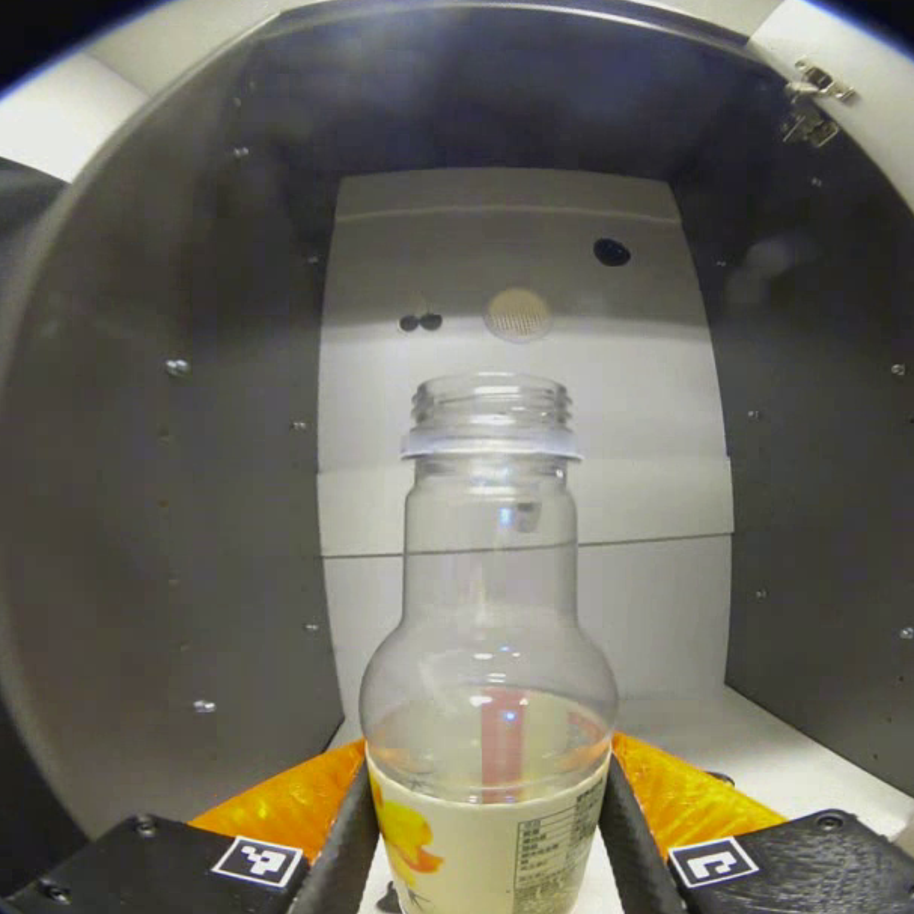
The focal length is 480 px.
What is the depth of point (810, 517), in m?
0.258
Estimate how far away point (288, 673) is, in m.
0.271
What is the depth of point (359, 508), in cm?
34.7
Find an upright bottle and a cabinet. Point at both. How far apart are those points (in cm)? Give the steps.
Upright bottle: at (488, 685), depth ~ 9.2 cm
Cabinet: at (145, 475), depth ~ 14.7 cm
Gap in the image plane ~ 14.6 cm
Depth gap = 14.7 - 9.2 = 5.5 cm
Distance = sqrt(gap in the image plane**2 + depth gap**2) = sqrt(14.6**2 + 5.5**2) = 15.6 cm
